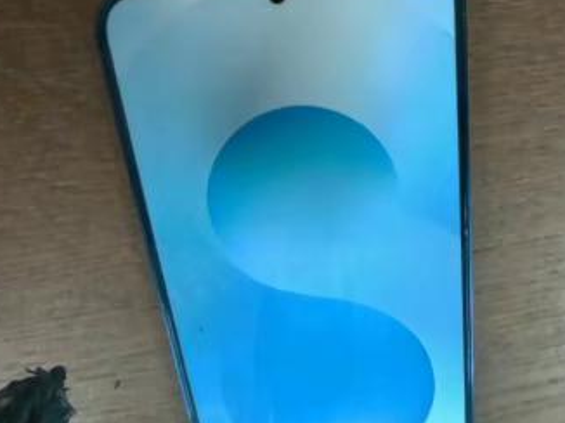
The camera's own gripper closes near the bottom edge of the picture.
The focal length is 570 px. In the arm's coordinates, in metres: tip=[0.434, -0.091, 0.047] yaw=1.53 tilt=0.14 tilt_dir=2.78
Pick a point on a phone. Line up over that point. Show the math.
Phone: at (288, 68)
Spot straight below the gripper: (325, 300)
Error right in the image: about -0.007 m
Error up in the image: about 0.054 m
Image right, in the arm's axes = (cos(yaw), sin(yaw)) = (cos(1.53), sin(1.53)) = (0.041, 0.999)
Image up, in the arm's axes = (-sin(yaw), cos(yaw)) = (-0.999, 0.041)
Move = error right * image right + error up * image up = -0.007 * (0.041, 0.999) + 0.054 * (-0.999, 0.041) = (-0.054, -0.005) m
Target = tip + move = (0.434, -0.091) + (-0.054, -0.005) = (0.380, -0.096) m
Length of the move = sqrt((-0.054)^2 + (-0.005)^2) = 0.054 m
Lined up before the move (within 0.02 m)? 0.054 >= 0.02, so no
